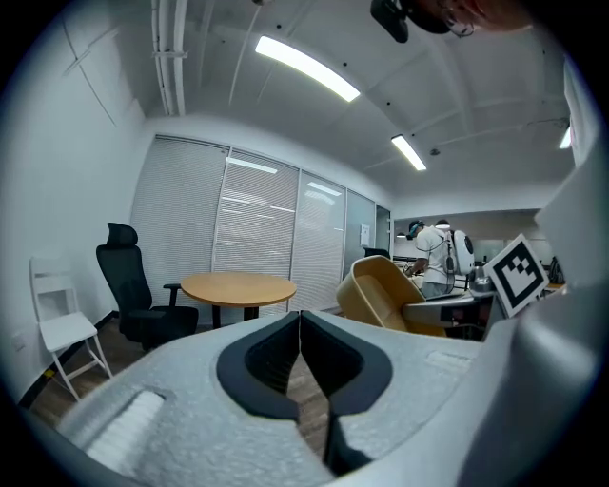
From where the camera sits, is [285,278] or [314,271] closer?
[285,278]

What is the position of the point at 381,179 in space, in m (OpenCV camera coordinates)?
(2.194, -1.795, 3.611)

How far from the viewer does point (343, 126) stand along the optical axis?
7.944ft

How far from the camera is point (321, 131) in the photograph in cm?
247.7

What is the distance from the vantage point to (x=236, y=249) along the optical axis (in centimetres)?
174.9

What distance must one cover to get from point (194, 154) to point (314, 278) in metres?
2.562

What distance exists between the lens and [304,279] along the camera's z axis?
228.4 cm

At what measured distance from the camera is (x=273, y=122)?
1.976 metres

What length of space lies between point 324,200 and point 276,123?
1.606m

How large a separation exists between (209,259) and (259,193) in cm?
108.8

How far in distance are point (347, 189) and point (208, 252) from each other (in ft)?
8.932

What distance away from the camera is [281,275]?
6.805ft

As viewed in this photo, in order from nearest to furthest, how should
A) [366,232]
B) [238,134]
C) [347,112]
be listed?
[238,134]
[347,112]
[366,232]

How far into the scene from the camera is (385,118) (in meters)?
2.001

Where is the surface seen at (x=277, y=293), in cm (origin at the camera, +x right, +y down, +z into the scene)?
(-20.0, 38.8, 103.8)

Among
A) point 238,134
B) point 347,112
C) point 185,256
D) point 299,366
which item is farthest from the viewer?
point 347,112

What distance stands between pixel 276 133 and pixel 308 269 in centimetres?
232.9

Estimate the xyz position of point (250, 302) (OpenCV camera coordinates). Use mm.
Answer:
(-315, 361, 785)

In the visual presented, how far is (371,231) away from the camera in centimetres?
327.9

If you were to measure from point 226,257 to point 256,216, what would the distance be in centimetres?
66.7

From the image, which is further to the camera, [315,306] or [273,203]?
[315,306]

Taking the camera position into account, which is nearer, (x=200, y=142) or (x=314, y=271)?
(x=200, y=142)

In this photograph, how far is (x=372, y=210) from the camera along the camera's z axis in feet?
10.900
